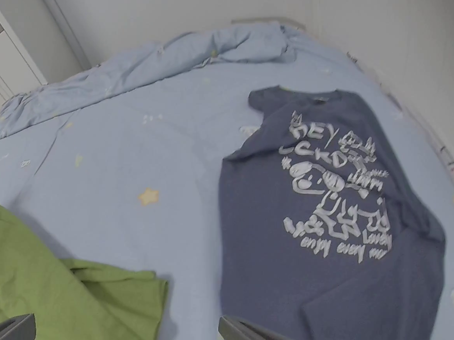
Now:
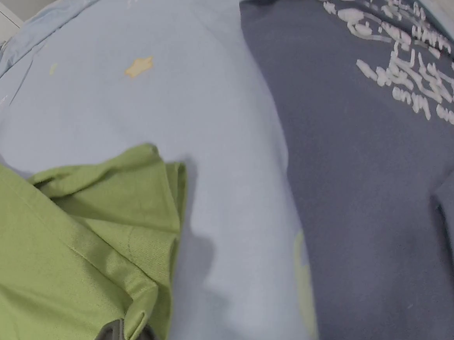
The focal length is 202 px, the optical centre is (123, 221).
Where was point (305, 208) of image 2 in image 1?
[223, 311]
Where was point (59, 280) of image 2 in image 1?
[95, 335]
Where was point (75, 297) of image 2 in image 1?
out of view
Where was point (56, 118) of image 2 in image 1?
[84, 214]
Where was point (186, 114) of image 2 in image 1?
[174, 247]
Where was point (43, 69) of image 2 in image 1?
[68, 153]
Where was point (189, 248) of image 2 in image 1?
[167, 324]
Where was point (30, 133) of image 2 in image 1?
[60, 217]
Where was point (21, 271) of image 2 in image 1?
[64, 326]
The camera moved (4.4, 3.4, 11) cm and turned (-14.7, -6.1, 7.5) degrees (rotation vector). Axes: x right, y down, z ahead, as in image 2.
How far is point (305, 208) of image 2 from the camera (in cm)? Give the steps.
Match in image 1: (223, 311)
Lens distortion: too large to triangulate
Depth ≈ 7.3 cm
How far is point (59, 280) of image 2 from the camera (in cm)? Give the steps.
Match in image 1: (95, 335)
Lens distortion: too large to triangulate
Depth ≈ 11.9 cm
